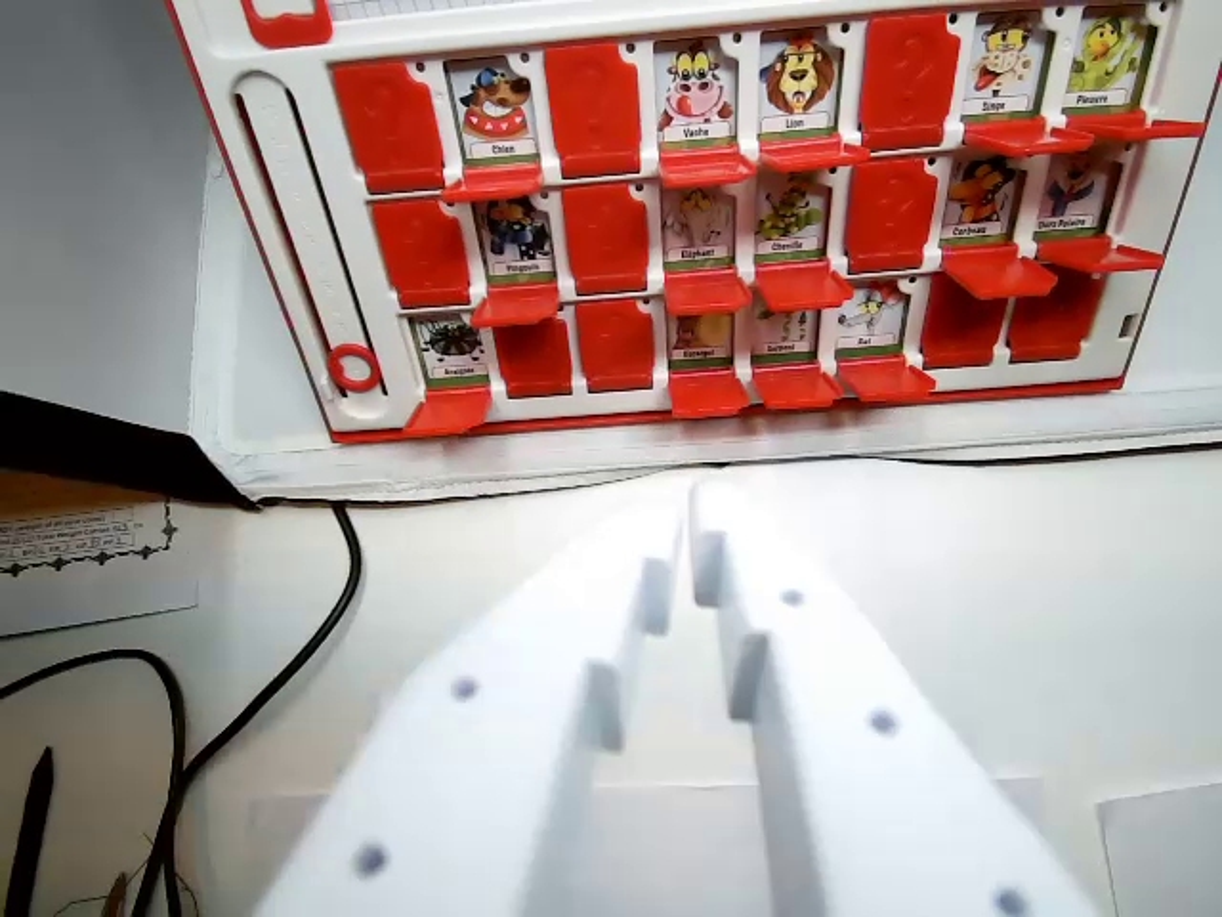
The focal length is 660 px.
Query: Can you tell how far the Lion card at (799, 88) is from the camera? Reply in plain English.
Result: About 20.8cm.
Query: I'm trying to tell which is farther from the camera, the Vache card at (694, 96) or the printed paper. Reply in plain English.
Result: The more distant is the printed paper.
Query: To pick up the plain red panel, how wide is it across? Reply in plain English.
Result: My estimate is 2.8cm.
Query: Looking at this photo, is the Chien card at (497, 106) or the bare white table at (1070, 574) farther from where the picture was taken? Reply in plain English.
Result: The farther one is the bare white table.
